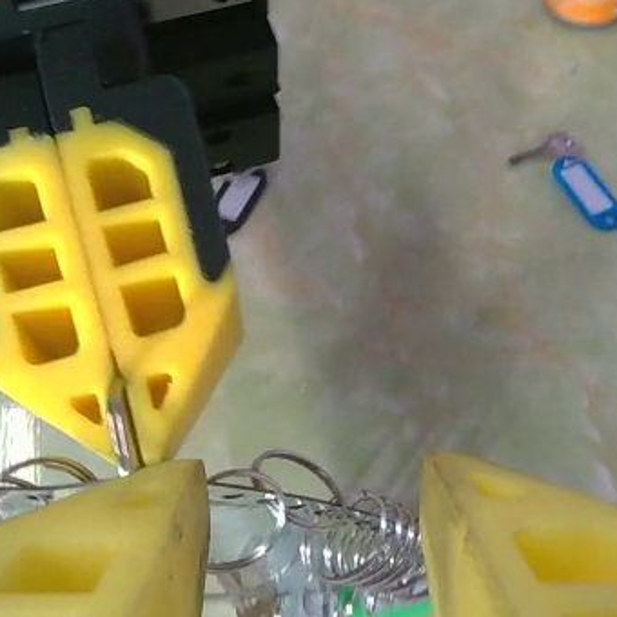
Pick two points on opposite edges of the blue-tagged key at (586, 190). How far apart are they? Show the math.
True size ≈ 4.7 cm
Endpoints: (562, 158), (616, 228)
Size in the image = √((616 − 562)² + (228 − 158)²) = 88 px
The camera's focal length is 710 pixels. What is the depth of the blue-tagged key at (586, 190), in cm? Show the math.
Distance from the camera = focal length × true size / size in the image = 710 × 4.7 / 88 = 37.9 cm
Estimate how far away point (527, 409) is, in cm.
30.9
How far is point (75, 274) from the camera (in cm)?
12.4
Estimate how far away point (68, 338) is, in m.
0.13
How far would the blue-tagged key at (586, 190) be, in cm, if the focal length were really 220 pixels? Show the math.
Distance from the camera = focal length × true size / size in the image = 220 × 4.7 / 88 = 11.8 cm
